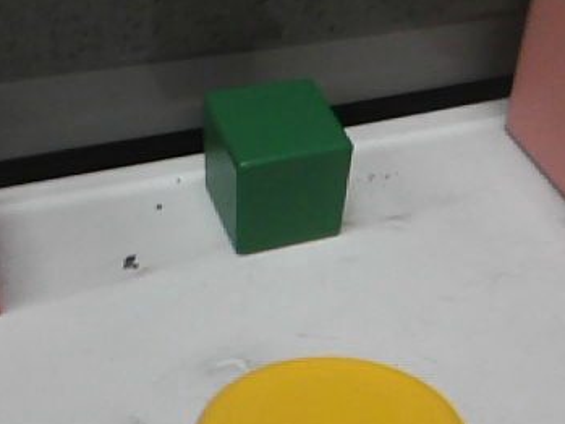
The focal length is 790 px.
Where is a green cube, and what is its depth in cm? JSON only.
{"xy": [277, 148], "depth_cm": 31.2}
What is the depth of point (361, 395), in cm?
11.3
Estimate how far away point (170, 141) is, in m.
0.37
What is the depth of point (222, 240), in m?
0.35
